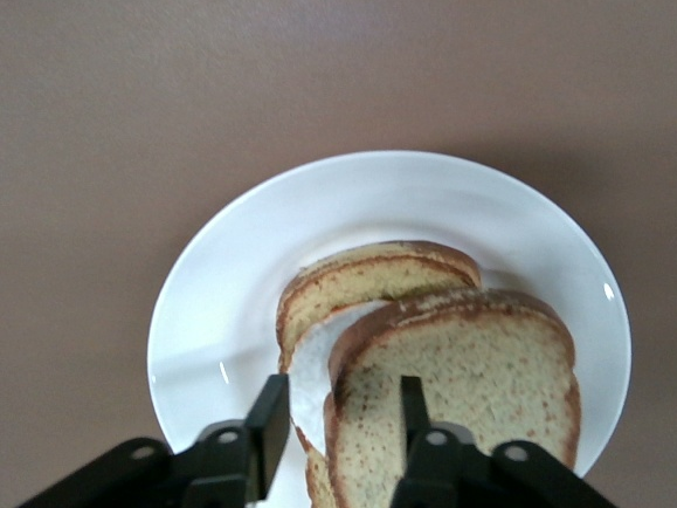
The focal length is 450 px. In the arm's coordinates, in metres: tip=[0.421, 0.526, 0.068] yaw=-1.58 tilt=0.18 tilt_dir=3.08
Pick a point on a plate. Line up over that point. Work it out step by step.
Plate: at (222, 308)
Going straight down, the gripper lands at: (349, 376)
Offset right in the image ≈ -0.059 m
Offset up in the image ≈ 0.013 m
Image right, in the arm's axes = (cos(yaw), sin(yaw)) = (cos(-1.58), sin(-1.58)) = (-0.009, -1.000)
Image up, in the arm's axes = (-sin(yaw), cos(yaw)) = (1.000, -0.009)
Move = offset right · image right + offset up · image up = -0.059 · (-0.009, -1.000) + 0.013 · (1.000, -0.009) = (0.014, 0.059) m
Target = tip + move = (0.421, 0.526) + (0.014, 0.059) = (0.435, 0.585) m
Distance to move = √(0.014² + 0.059²) = 0.061 m
Lined up before the move (within 0.02 m)? 0.061 ≥ 0.02, so no
